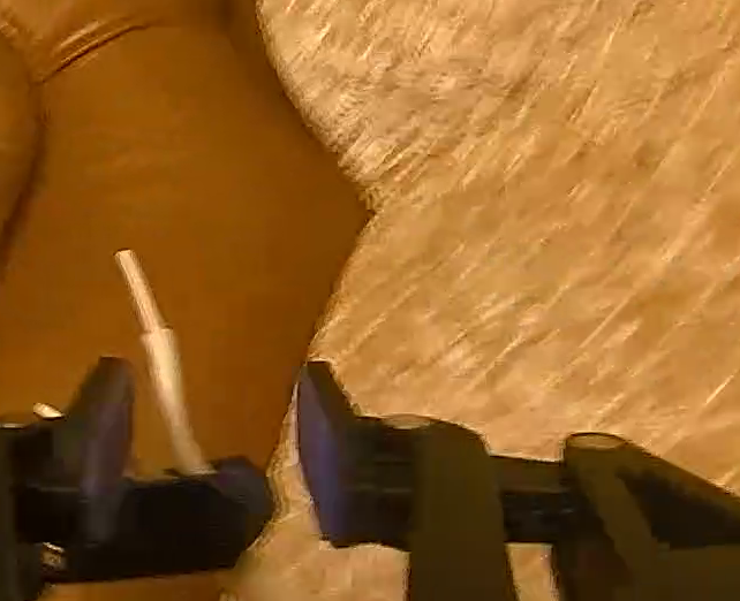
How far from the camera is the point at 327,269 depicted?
2.216 ft

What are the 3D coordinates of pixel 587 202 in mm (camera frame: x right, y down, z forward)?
(123, -53, 471)

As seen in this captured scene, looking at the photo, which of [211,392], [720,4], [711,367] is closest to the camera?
[711,367]

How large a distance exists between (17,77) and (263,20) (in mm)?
223

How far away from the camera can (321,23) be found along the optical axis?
64.7 cm

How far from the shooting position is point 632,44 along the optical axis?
1.612ft

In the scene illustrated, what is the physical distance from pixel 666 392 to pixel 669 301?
0.046 meters

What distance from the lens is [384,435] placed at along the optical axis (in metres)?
0.104

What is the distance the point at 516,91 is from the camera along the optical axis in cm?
57.2

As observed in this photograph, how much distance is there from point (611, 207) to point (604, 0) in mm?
144

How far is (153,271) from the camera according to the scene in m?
0.644

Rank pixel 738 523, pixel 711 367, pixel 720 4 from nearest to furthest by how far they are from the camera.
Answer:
pixel 738 523, pixel 711 367, pixel 720 4

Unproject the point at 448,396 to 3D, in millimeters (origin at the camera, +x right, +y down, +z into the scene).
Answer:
(46, 55, 492)

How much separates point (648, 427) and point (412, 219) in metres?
0.308

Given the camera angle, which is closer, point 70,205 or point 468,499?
point 468,499

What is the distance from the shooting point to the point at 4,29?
0.699m

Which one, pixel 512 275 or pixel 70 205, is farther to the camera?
pixel 70 205

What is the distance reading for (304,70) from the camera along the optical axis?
26.64 inches

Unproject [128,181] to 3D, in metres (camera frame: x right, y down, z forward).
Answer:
(-0.193, -0.096, 0.669)

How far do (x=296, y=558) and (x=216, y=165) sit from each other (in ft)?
1.070

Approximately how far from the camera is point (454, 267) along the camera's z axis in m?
0.555

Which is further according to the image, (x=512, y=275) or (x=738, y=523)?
(x=512, y=275)

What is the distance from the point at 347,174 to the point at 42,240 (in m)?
0.257
